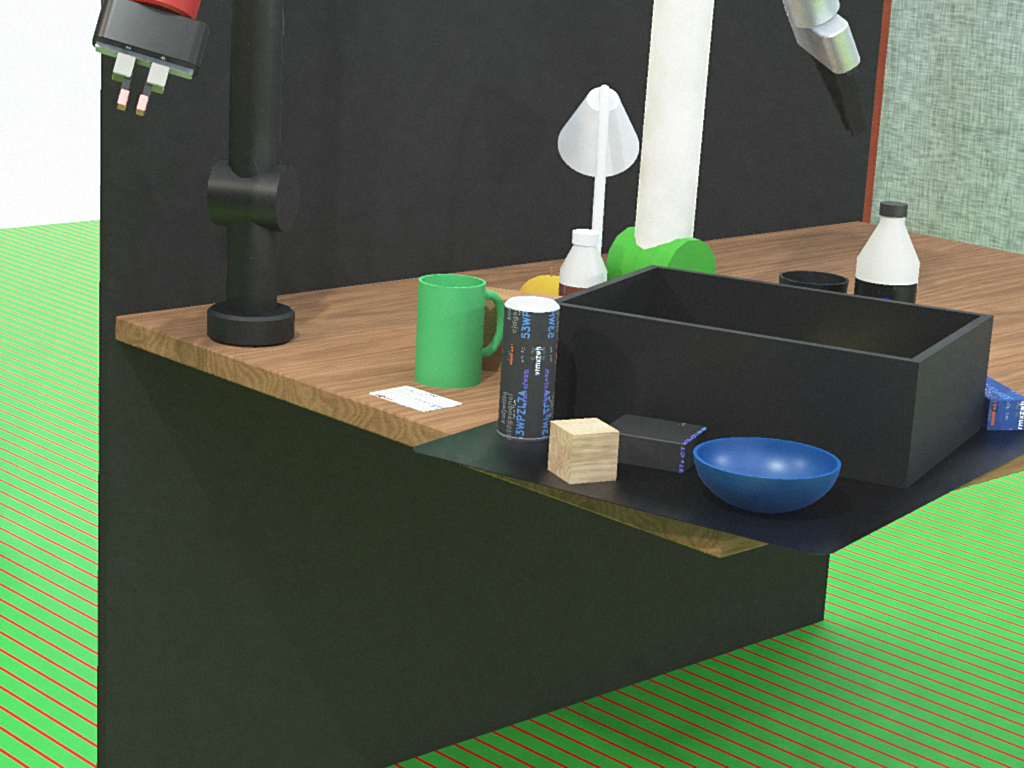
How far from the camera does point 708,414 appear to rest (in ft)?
6.509

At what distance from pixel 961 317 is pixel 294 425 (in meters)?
0.920

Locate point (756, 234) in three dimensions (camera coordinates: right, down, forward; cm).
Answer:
(37.9, -23.2, 320.5)

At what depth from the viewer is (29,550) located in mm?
3687

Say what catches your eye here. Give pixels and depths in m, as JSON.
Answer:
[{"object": "bowl", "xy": [765, 464], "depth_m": 1.884}, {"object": "cube", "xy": [583, 450], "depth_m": 1.858}]

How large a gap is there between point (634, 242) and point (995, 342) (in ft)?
1.694

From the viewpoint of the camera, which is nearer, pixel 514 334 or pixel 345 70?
pixel 514 334

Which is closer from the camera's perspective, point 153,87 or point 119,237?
point 153,87

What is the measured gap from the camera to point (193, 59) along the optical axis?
197.3cm

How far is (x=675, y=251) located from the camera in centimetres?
228.3

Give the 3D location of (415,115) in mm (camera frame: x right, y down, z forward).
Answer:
(-125, -347, 2672)

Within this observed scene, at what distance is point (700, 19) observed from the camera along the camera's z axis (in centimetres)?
224.9

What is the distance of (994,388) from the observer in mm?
2164

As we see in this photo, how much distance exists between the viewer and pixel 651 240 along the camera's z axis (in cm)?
230.6

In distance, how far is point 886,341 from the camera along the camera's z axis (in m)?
2.149

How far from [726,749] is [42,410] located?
2.127 m

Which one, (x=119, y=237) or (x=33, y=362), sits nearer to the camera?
(x=119, y=237)

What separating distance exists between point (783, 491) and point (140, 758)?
1140 millimetres
